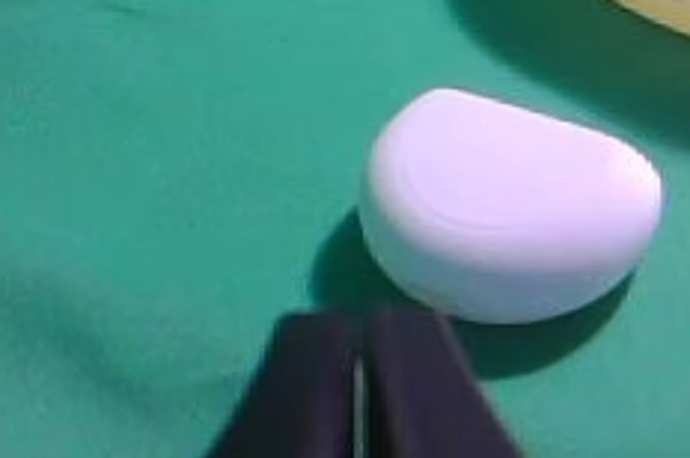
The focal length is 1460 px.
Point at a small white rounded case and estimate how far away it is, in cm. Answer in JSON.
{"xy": [510, 203], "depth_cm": 27.4}
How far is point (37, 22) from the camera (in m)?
0.401
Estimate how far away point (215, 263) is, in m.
0.320
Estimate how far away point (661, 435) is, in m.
0.264
